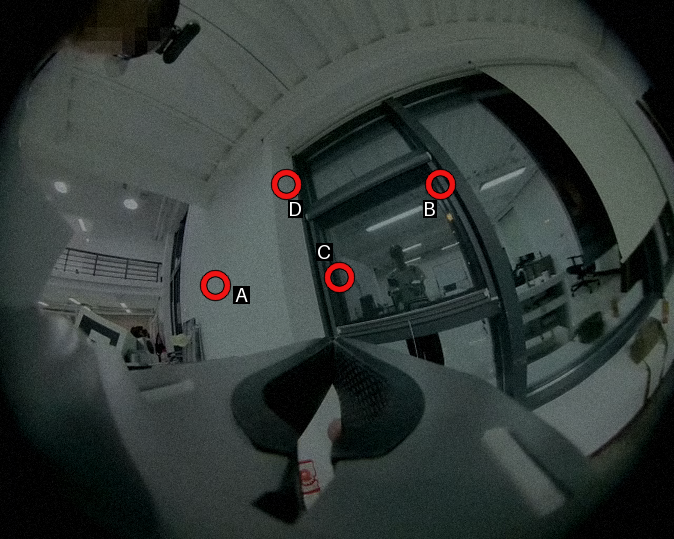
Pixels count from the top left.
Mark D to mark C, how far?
692 mm
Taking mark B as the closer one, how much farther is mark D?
332 mm
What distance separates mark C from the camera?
934 mm
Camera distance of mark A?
1076 mm
